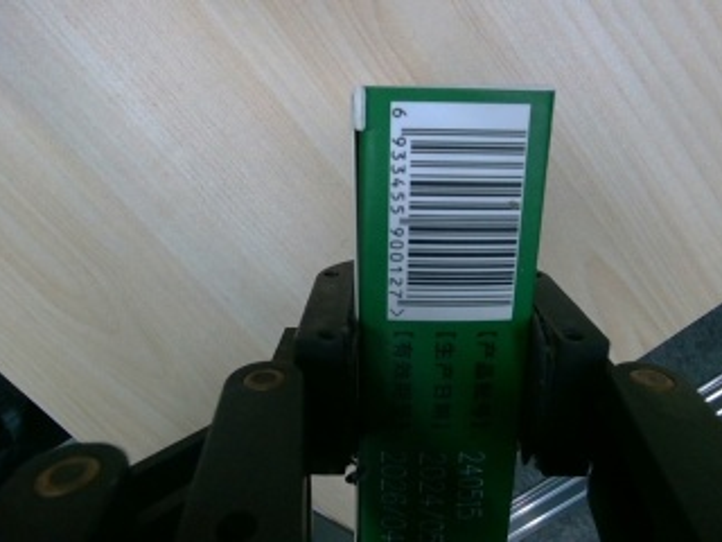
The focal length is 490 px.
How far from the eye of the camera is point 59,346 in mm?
238

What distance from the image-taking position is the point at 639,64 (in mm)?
191

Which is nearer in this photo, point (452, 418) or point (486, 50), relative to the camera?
point (452, 418)

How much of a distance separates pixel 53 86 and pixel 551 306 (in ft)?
0.708

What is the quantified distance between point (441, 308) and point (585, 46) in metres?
0.166

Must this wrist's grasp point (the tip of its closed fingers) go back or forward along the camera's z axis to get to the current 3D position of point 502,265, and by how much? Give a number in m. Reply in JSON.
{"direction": "back", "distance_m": 0.036}

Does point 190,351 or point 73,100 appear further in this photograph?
point 190,351

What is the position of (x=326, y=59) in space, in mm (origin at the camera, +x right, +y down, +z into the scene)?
(-14, -85, 197)

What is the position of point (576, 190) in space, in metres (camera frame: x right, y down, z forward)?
(0.093, -0.035, 0.206)

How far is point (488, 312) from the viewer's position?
7.9cm

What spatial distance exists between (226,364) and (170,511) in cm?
18.1

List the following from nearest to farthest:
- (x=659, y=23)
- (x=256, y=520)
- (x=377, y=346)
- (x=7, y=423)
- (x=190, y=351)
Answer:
(x=256, y=520) → (x=377, y=346) → (x=659, y=23) → (x=190, y=351) → (x=7, y=423)

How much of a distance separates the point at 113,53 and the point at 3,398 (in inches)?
9.67

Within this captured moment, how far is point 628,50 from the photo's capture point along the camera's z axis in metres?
0.190

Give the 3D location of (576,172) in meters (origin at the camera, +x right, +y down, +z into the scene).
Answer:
(0.092, -0.042, 0.204)

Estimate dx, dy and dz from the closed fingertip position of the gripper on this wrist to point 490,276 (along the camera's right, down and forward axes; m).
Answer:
(0.006, -0.005, -0.035)

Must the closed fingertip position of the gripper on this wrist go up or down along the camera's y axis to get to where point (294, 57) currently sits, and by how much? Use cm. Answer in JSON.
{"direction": "up", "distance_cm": 9.2}

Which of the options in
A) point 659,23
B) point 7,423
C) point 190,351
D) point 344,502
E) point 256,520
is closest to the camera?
point 256,520

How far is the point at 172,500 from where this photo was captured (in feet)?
0.211

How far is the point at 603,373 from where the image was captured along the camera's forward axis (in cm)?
7.3

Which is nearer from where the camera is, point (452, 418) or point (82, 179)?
point (452, 418)

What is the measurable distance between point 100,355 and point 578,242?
0.750ft

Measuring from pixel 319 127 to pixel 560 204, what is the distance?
0.356 feet

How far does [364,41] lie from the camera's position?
7.65 inches

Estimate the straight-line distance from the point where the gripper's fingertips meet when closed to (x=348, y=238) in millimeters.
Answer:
110

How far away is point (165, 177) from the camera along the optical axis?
214 mm

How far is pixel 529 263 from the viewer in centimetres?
7.6
